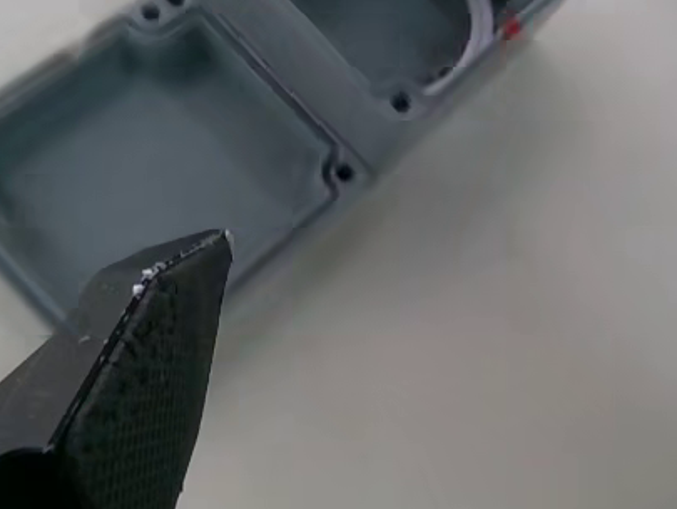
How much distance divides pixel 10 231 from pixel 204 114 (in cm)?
5.3

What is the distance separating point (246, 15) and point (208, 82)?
24 mm

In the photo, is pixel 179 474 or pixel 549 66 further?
pixel 549 66

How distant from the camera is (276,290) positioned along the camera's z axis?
17.1 centimetres

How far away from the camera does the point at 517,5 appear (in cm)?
17.6

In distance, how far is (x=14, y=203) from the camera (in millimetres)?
157

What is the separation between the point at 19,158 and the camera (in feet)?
0.520

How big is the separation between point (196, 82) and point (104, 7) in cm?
3.8

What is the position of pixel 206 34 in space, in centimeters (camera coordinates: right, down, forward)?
(-3.5, -5.8, 17.2)

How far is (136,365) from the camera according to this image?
0.069 meters

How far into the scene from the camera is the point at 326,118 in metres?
0.166

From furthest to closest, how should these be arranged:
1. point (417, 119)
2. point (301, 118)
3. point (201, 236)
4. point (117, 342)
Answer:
point (301, 118), point (417, 119), point (201, 236), point (117, 342)

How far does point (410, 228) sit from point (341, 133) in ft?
0.112

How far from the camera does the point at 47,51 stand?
17.8 cm

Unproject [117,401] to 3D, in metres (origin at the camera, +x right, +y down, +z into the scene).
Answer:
(-0.021, 0.014, 0.066)

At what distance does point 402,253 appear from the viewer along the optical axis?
178 millimetres

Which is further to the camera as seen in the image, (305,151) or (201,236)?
(305,151)

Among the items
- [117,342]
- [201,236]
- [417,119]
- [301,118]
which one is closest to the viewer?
[117,342]

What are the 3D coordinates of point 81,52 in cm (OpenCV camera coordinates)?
(-6.2, -4.9, 16.0)

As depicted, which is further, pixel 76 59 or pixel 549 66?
pixel 549 66

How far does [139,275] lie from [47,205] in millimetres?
97

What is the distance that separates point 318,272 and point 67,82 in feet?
0.250

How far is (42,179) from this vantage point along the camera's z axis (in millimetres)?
161
